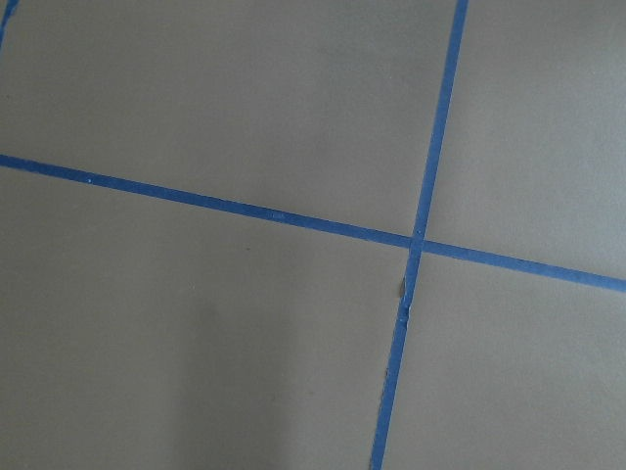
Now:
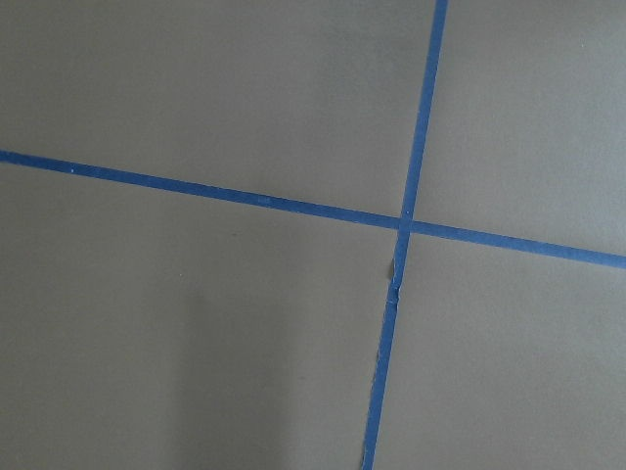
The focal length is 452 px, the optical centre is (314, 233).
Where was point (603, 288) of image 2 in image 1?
[610, 312]
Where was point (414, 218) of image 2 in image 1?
[425, 238]
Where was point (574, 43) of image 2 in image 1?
[586, 70]
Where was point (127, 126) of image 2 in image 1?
[145, 139]
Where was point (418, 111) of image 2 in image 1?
[432, 132]
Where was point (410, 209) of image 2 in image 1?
[422, 228]
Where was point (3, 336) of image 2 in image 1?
[15, 343]
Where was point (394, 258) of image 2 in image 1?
[405, 276]
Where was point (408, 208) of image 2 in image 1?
[420, 227]
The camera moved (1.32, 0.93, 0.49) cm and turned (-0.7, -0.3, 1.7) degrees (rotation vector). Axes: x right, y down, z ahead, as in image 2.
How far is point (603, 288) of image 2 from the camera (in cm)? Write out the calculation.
In image 1: (610, 312)
Lens distortion: small
Corrected for the turn = (610, 312) rotated by (0.7, 0.3, -1.7) degrees = (615, 298)
Parallax in x = 615 - 603 = 12 px
Pixels from centre = 615 - 314 = 301 px
Depth = (focal length * move right - pixels from centre * move ahead) / parallax = (452 * 1.32 - 301 * 0.49) / 12 = (596.64 - 147.49) / 12 = 449.15 / 12 = 37.4 cm
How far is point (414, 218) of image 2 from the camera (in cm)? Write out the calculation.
In image 1: (425, 238)
Lens distortion: small
Corrected for the turn = (425, 238) rotated by (0.7, 0.3, -1.7) degrees = (428, 229)
Parallax in x = 428 - 414 = 14 px
Pixels from centre = 428 - 314 = 114 px
Depth = (focal length * move right - pixels from centre * move ahead) / parallax = (452 * 1.32 - 114 * 0.49) / 14 = (596.64 - 55.86) / 14 = 540.78 / 14 = 38.6 cm
